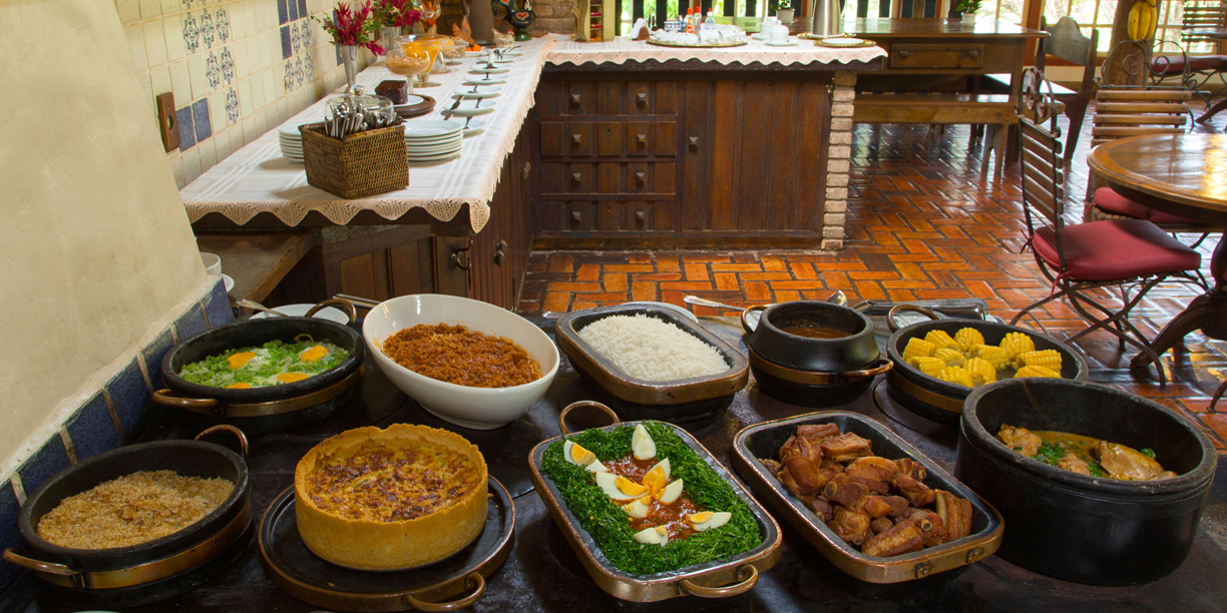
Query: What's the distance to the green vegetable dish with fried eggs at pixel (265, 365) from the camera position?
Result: 1.72 m
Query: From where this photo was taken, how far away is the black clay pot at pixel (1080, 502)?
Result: 1.35 m
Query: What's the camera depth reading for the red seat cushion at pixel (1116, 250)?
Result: 3.48 m
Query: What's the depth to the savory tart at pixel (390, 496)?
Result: 1.41 m
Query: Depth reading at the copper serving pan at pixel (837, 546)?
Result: 1.33 m
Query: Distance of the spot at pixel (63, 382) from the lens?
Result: 1.49 m
